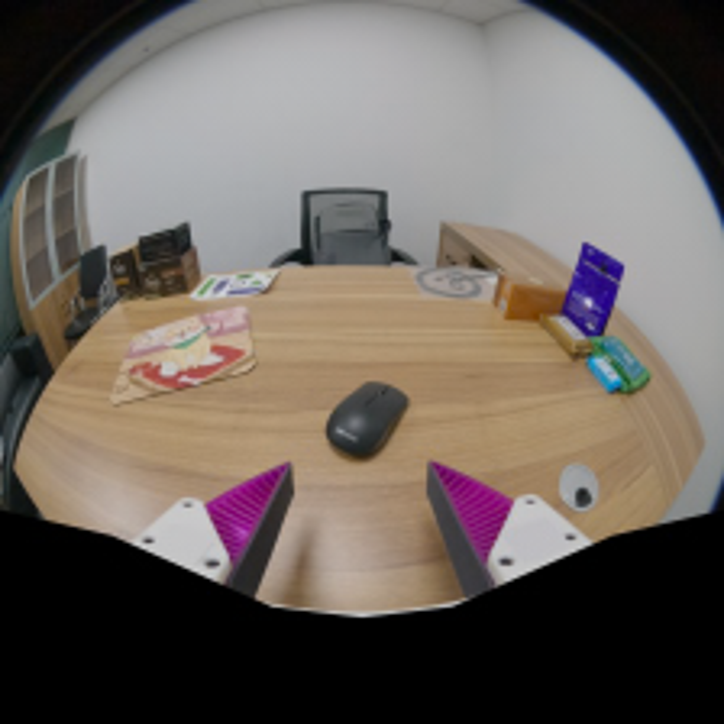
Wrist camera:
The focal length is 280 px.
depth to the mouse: 27 cm.
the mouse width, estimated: 6 cm.
